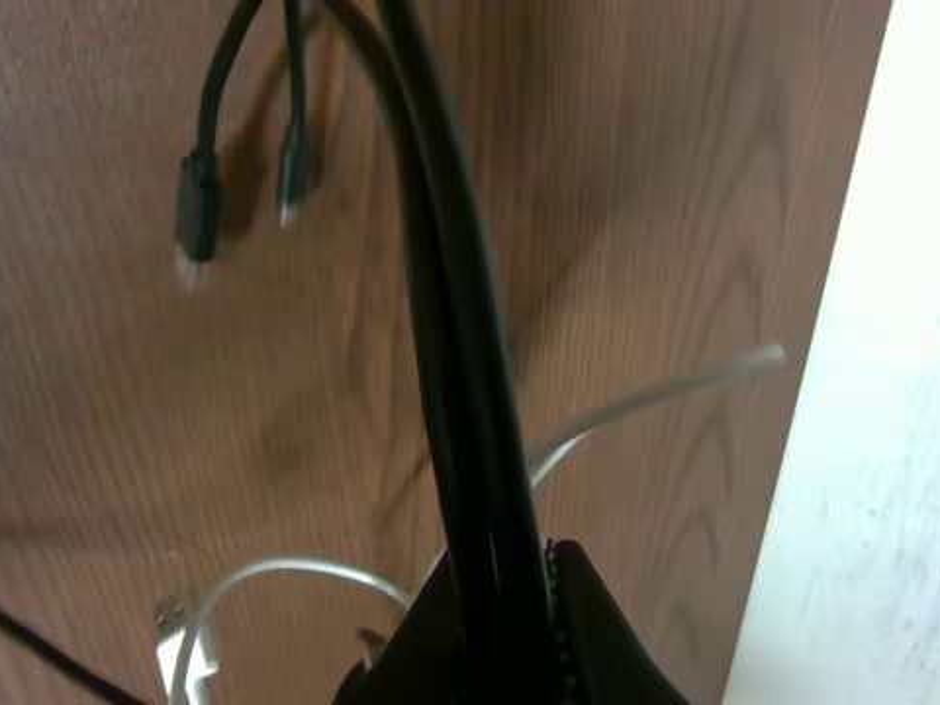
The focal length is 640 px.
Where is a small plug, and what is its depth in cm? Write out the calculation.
Pixel: (298, 143)
Opposite edges: (295, 126), (295, 218)
Apparent size = 218 - 126 = 92 px
Real size ≈ 3.2 cm
Depth = focal length · real size / apparent size = 640 · 3.2 / 92 = 22.3 cm
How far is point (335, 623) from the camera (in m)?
0.324
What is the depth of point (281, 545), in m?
0.285
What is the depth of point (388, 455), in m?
0.299
